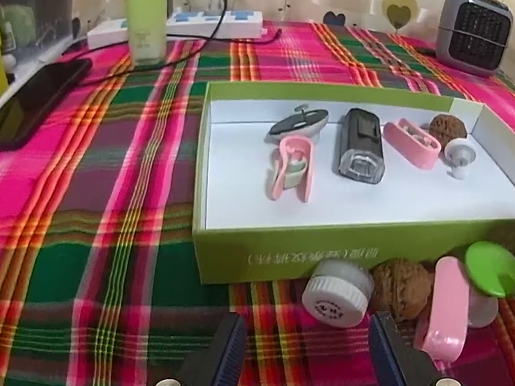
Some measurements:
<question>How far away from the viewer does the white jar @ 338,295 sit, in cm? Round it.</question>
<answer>Approximately 13 centimeters</answer>
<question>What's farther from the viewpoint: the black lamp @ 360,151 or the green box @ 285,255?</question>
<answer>The black lamp</answer>
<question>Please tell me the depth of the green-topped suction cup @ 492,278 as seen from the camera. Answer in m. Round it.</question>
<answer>Approximately 0.14 meters</answer>
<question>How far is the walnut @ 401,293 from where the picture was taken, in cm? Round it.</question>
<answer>Approximately 14 centimeters</answer>
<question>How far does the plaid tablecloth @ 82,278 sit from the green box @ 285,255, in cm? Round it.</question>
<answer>Approximately 10 centimeters</answer>
